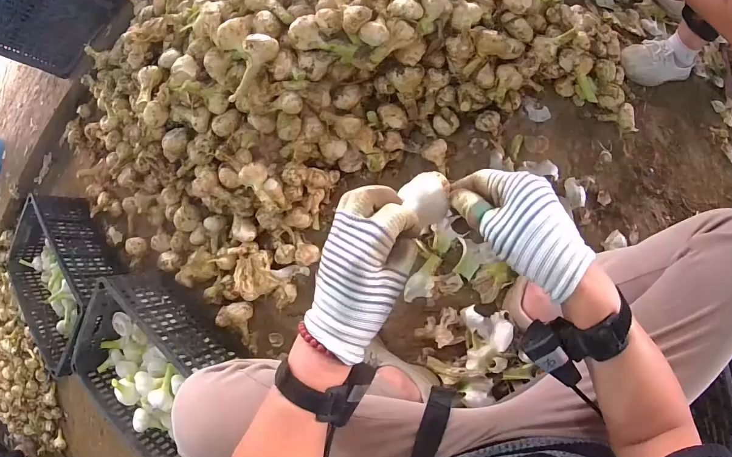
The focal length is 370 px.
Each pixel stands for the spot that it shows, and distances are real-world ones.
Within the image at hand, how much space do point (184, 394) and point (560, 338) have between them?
0.37 m

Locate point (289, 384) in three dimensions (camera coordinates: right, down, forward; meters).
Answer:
(-0.066, 0.132, 0.294)

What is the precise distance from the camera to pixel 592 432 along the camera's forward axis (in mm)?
308

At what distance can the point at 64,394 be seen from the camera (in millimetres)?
959

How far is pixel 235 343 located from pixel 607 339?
2.430ft

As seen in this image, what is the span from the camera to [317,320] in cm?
30.4

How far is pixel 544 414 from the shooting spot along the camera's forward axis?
1.117 ft

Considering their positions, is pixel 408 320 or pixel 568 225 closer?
pixel 568 225

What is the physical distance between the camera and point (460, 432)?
37.0 cm

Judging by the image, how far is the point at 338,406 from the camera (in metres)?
0.30

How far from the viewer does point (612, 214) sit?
2.071ft

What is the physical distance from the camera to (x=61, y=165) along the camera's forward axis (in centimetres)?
96.8

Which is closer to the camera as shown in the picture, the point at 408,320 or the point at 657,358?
the point at 657,358

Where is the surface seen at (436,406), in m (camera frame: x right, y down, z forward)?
(0.089, 0.219, 0.418)

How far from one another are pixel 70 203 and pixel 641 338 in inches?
49.78

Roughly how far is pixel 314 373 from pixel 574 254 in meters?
0.23

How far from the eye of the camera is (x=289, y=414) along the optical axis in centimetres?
28.6

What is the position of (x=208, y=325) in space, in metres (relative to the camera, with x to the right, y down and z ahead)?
(-0.362, 0.215, 0.780)

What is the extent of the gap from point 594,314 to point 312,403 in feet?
0.79

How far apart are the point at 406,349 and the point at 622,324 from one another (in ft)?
1.66
